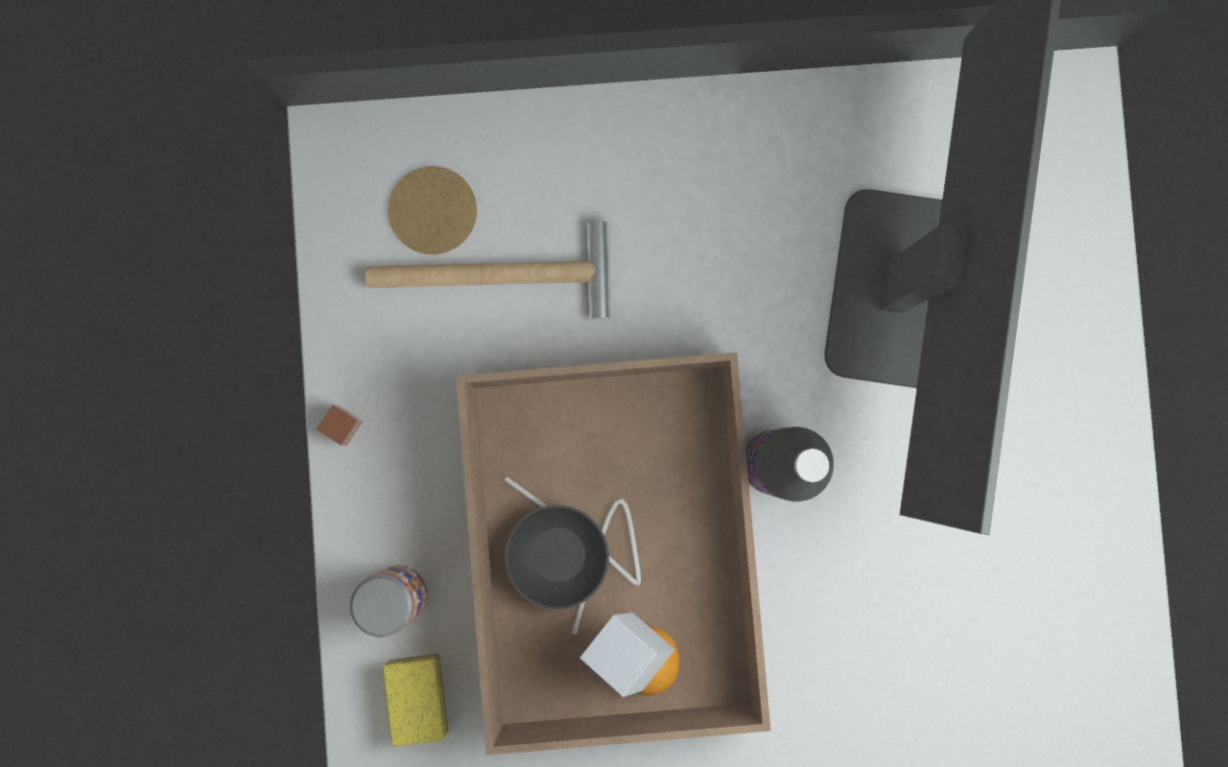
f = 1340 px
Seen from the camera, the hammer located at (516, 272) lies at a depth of 1.53 m.
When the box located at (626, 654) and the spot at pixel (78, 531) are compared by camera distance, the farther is the spot at pixel (78, 531).
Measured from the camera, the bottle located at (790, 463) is 1.29 m away.
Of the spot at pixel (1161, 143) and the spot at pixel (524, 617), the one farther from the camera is the spot at pixel (1161, 143).
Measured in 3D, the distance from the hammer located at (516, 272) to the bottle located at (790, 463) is 0.42 m.
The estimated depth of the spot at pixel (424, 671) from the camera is 1.49 m.
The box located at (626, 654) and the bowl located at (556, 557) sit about 0.18 m from each other.
